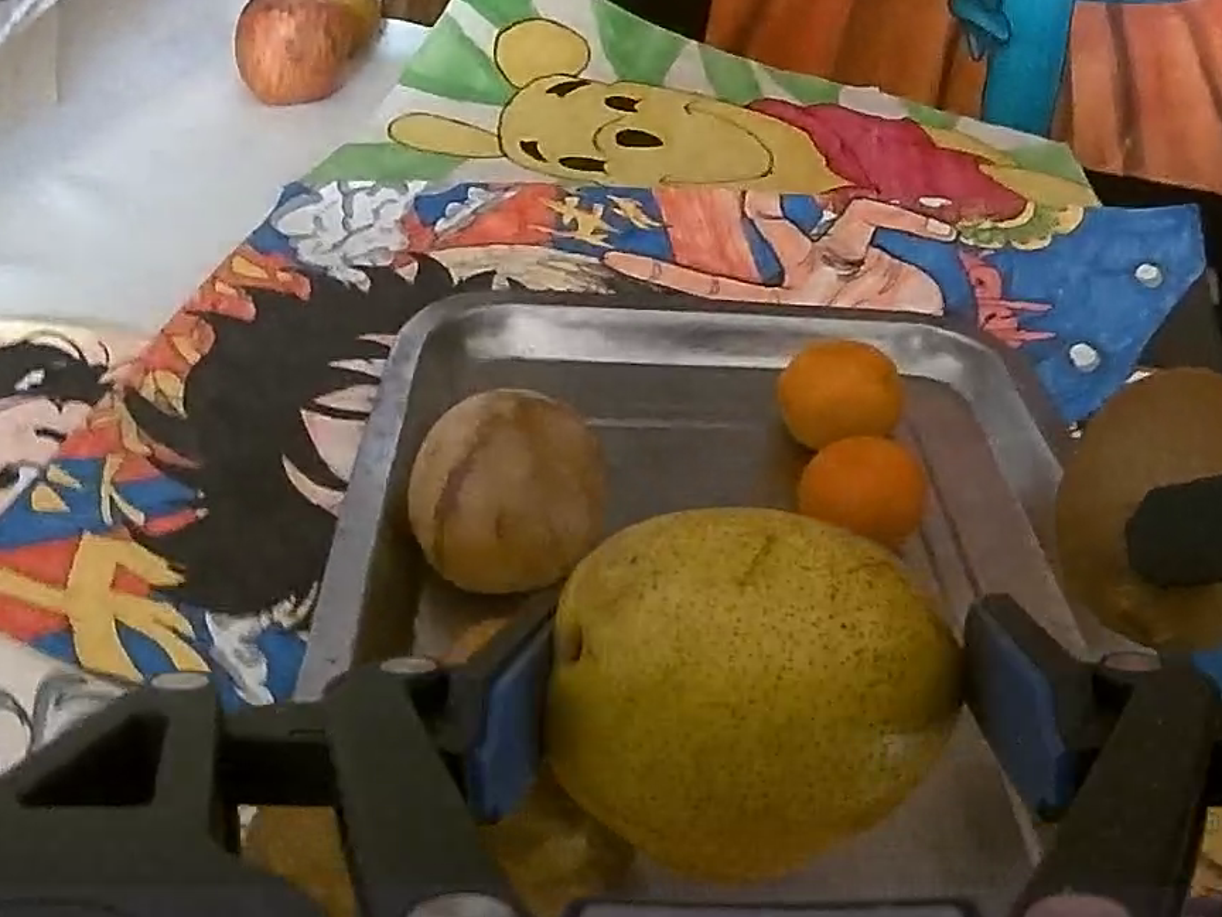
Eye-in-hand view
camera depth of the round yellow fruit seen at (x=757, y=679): 0.116 m
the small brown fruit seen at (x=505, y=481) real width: 0.046 m
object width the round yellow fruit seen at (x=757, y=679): 0.050 m
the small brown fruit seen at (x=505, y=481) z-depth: 0.232 m
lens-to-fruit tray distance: 0.335 m
